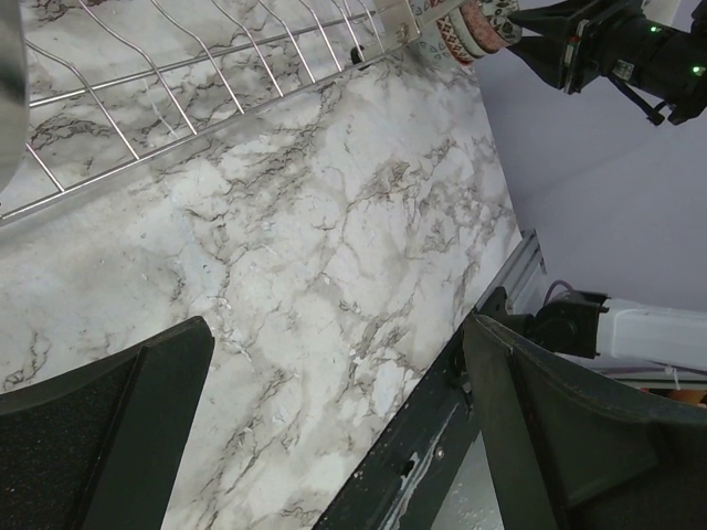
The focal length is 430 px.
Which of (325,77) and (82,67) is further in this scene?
(325,77)

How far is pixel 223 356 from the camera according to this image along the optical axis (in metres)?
0.281

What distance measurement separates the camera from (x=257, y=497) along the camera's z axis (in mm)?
288

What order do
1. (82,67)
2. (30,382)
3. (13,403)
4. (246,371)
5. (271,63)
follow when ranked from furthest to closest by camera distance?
(271,63) → (246,371) → (82,67) → (30,382) → (13,403)

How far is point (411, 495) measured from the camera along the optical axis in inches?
16.37

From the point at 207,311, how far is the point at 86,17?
0.181 m

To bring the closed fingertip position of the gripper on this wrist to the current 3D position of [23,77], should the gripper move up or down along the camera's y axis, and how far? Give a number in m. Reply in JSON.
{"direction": "up", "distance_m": 0.055}

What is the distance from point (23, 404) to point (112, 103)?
224mm

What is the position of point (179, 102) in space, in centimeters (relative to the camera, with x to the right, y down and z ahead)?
(-11.5, -10.9, 27.8)

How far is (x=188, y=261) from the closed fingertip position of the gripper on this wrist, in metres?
0.158

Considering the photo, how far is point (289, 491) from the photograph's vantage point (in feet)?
1.012

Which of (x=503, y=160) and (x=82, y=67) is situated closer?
(x=82, y=67)

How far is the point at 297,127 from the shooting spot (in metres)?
0.360

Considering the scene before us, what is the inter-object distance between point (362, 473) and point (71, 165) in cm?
31.2

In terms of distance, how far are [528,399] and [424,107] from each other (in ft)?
1.653

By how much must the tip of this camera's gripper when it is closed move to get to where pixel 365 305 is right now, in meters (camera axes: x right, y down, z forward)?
(0.014, 0.013, 0.251)

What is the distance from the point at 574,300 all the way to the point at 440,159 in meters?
0.237

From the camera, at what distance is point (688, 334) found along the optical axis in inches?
17.04

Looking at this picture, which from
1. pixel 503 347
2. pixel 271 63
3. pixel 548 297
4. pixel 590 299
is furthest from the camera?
pixel 548 297

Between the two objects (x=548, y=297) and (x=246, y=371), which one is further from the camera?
(x=548, y=297)

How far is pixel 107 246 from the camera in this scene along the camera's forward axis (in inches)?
9.21

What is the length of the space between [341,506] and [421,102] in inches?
17.72

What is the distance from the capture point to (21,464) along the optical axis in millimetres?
64

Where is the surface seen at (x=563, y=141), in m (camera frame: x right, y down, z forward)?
(0.334, -0.209, 0.696)

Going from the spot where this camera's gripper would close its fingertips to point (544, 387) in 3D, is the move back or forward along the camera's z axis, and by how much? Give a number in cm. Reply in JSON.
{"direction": "back", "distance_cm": 6.1}

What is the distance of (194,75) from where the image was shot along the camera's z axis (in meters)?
0.289

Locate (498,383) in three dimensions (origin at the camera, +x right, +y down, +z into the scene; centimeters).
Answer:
(3.8, 3.0, 11.6)
